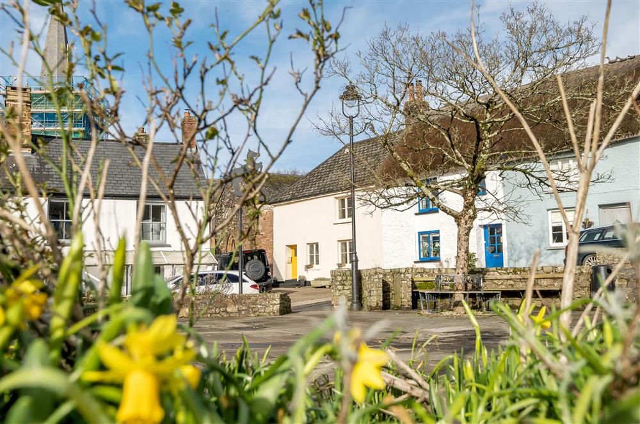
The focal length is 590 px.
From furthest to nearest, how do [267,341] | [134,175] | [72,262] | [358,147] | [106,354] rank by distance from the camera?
[358,147], [134,175], [267,341], [72,262], [106,354]

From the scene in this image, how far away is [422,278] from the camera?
16484 mm

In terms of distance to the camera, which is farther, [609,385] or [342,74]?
[342,74]

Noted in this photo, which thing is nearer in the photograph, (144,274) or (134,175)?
(144,274)

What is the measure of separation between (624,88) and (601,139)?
683 centimetres

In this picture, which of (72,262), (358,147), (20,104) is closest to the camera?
(72,262)

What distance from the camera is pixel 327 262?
2998 centimetres

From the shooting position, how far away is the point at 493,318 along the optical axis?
12.9 metres

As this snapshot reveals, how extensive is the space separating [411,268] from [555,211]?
8143mm

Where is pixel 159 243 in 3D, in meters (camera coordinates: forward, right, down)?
(23.67, -6.46, 1.25)

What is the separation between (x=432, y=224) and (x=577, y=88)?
39.1 feet

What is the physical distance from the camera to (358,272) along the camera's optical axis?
16.3 meters

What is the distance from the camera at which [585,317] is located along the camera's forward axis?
1.71 metres

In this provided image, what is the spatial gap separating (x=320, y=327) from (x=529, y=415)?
77 centimetres

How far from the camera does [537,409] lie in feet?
4.82

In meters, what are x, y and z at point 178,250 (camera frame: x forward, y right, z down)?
(23.81, -5.74, 1.54)

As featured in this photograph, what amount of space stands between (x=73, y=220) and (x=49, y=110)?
2236 millimetres

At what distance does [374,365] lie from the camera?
103 centimetres

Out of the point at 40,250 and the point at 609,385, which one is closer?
the point at 609,385

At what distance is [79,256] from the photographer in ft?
3.58

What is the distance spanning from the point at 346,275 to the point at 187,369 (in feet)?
52.6

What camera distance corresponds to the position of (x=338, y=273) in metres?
17.0

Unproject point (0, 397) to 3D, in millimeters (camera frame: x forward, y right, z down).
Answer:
(1355, -736, 427)
